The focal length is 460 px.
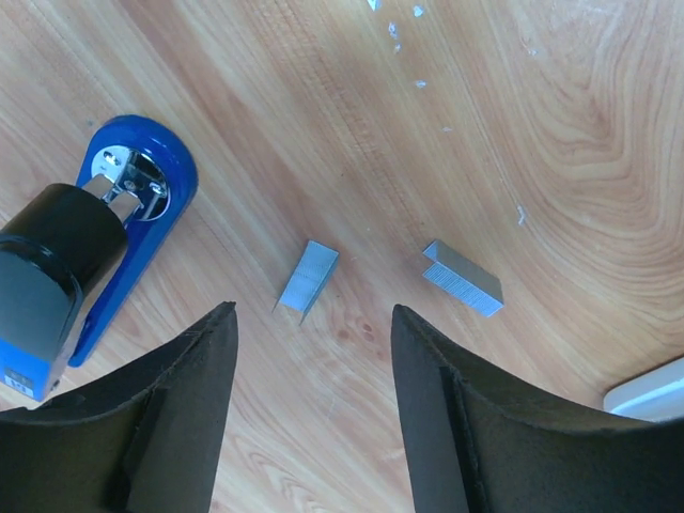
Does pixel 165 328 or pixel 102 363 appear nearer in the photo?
pixel 165 328

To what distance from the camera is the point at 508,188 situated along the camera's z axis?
14.3 cm

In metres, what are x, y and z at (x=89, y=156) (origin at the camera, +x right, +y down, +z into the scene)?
(-0.085, -0.034, 0.151)

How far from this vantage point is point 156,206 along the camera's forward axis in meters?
0.156

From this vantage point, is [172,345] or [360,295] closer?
[172,345]

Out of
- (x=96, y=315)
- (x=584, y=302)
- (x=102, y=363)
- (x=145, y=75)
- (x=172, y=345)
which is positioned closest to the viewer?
(x=172, y=345)

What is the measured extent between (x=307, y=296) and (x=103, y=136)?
0.091m

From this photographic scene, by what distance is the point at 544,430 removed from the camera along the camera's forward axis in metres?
0.055

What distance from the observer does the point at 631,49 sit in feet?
0.380

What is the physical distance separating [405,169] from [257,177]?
0.162 ft

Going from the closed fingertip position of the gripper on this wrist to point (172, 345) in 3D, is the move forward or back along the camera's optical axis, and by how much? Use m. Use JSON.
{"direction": "back", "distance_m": 0.045}

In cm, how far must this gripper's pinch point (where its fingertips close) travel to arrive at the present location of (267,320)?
5.3

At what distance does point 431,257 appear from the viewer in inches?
6.32

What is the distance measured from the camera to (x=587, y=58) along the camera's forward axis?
0.118 m

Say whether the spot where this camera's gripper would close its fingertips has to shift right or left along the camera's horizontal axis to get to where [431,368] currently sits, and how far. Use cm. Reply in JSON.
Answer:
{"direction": "right", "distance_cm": 2.9}

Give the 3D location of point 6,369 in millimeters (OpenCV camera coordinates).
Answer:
(-137, 46, 180)

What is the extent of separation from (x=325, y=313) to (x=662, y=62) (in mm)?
132

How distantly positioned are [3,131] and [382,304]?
0.153m

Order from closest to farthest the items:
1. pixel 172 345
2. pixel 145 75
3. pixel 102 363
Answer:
pixel 172 345 < pixel 145 75 < pixel 102 363

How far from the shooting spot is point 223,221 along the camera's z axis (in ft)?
0.552

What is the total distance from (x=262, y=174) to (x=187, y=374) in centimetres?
8.2

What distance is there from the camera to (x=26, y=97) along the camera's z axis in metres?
0.149

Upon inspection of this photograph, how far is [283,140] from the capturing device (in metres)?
0.145

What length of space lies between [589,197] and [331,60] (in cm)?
8.6

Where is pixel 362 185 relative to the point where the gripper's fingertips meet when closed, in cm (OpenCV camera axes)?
(1.6, -4.2, 0.1)

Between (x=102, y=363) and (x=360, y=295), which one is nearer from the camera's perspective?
(x=360, y=295)

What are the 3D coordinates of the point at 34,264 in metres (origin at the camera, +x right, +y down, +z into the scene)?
(-0.074, 0.002, 0.107)
